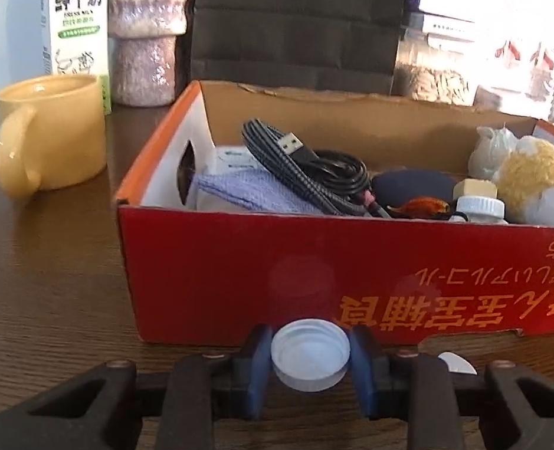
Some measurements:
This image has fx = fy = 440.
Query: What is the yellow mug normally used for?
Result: It is normally used for drinking beverages.
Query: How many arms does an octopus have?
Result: An octopus has eight arms.
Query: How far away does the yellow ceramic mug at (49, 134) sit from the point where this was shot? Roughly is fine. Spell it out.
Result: two hundred ninety-six millimetres
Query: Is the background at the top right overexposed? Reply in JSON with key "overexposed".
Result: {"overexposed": true}
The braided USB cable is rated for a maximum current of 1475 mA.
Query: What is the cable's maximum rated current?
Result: The cable's maximum rated current is 1475 mA.
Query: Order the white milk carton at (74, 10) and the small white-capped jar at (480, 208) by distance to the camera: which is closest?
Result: the small white-capped jar
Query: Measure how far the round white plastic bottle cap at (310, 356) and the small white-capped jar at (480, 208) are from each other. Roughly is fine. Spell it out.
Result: one hundred sixty-four millimetres
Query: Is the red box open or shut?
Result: Open at the top
